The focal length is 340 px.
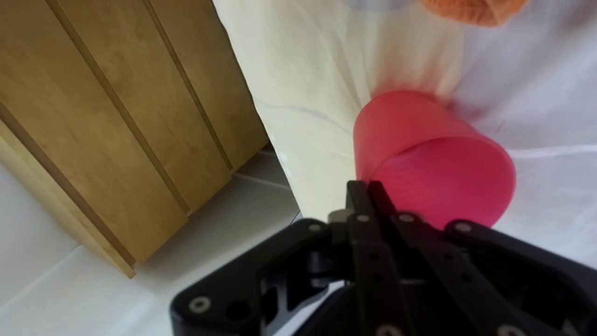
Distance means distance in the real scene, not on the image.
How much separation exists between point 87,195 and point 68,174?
7.5 centimetres

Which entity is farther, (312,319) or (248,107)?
(248,107)

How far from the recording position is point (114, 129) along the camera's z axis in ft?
3.16

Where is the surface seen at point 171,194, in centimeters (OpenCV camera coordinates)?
(-42.8, 8.4, 113.2)

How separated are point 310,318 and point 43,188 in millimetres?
1063

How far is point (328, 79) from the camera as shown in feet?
0.78

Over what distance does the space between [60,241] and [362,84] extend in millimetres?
1289

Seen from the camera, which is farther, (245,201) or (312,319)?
(245,201)

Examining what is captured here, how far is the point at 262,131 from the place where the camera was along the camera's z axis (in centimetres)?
144.3

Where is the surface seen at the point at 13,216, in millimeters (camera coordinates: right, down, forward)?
(-869, 143, 1036)

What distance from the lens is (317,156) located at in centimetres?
29.9

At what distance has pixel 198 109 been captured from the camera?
1178mm

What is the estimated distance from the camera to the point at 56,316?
40.74 inches

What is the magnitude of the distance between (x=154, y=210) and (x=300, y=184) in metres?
0.89

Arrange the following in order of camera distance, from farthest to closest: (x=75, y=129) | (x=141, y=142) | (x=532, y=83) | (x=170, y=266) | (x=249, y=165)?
(x=249, y=165) → (x=170, y=266) → (x=141, y=142) → (x=75, y=129) → (x=532, y=83)

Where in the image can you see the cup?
(401, 121)

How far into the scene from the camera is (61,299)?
42.41 inches

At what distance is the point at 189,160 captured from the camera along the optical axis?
1.17 metres
